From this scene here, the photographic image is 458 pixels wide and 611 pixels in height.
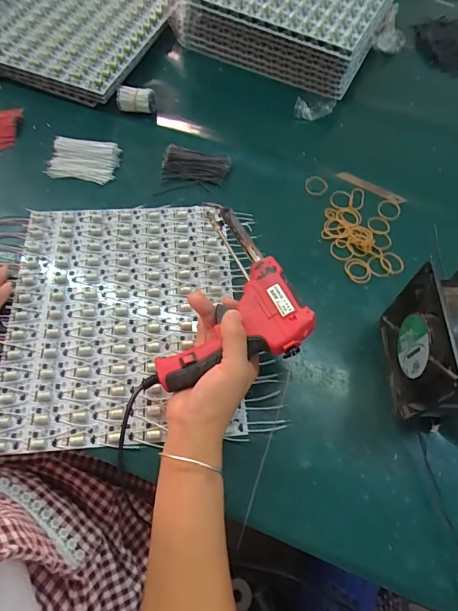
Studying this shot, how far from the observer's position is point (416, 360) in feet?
1.170

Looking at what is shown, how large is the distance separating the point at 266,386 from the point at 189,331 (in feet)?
0.332

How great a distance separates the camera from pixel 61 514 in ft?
1.284

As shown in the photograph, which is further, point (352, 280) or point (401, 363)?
point (352, 280)

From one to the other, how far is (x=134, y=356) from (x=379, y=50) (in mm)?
650

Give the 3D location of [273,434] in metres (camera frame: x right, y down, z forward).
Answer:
(0.043, 0.126, 0.381)

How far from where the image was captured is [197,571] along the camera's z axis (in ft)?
0.995

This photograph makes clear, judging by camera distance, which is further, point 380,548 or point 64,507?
point 64,507

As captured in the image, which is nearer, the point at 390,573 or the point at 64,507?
the point at 390,573

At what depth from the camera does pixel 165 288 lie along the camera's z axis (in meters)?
0.453

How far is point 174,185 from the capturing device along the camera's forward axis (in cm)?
53.4

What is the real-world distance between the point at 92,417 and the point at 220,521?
0.511 ft

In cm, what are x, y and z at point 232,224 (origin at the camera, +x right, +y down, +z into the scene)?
(0.4, -8.8, 42.4)

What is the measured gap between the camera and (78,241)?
476mm

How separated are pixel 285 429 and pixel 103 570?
0.231 meters

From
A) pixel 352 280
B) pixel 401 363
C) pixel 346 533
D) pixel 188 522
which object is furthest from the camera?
pixel 352 280

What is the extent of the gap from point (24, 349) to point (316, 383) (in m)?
0.306

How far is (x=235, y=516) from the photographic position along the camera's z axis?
353 mm

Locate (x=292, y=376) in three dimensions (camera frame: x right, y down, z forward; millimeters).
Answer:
(66, 74, 409)

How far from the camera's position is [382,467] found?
37.2cm

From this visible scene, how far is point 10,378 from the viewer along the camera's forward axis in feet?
1.276

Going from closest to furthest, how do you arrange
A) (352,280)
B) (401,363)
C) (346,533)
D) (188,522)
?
(188,522)
(346,533)
(401,363)
(352,280)

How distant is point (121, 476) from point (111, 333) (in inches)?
7.16
